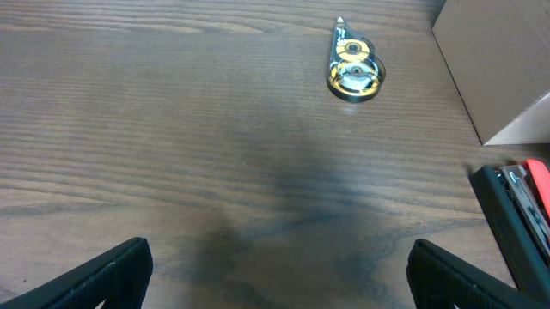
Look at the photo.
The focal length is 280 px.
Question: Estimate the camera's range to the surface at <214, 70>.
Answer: About 250 millimetres.

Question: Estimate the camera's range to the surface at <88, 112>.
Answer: About 231 millimetres.

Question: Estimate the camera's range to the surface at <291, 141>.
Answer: About 213 millimetres.

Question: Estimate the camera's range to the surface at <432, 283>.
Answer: About 81 millimetres.

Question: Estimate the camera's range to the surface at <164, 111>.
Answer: About 230 millimetres.

